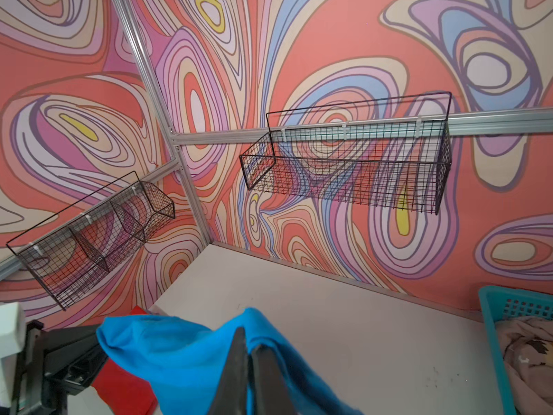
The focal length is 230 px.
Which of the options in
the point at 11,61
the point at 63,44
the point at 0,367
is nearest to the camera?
the point at 0,367

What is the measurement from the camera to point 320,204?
72.2 centimetres

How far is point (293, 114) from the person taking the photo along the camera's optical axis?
2.043ft

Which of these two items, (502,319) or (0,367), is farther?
(502,319)

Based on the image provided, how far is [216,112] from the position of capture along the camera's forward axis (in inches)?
28.29

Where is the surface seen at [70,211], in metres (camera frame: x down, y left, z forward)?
(0.010, 0.583, 0.585)

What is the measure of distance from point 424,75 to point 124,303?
1.015 m

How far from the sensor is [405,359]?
0.574 metres

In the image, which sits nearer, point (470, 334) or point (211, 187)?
point (470, 334)

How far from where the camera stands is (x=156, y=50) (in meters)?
0.690

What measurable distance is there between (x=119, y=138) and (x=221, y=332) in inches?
31.18

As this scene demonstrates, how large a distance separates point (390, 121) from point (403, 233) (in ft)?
0.940

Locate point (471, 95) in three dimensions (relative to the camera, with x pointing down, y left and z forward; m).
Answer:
(-0.187, -0.344, 0.466)

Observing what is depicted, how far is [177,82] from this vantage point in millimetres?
718

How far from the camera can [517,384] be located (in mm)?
453

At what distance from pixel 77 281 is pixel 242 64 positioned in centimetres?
74.4

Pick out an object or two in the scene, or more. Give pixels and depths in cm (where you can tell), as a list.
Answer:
- basket (489, 323): 51.4 cm
- beige tee (545, 359)

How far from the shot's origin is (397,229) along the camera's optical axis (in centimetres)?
65.3
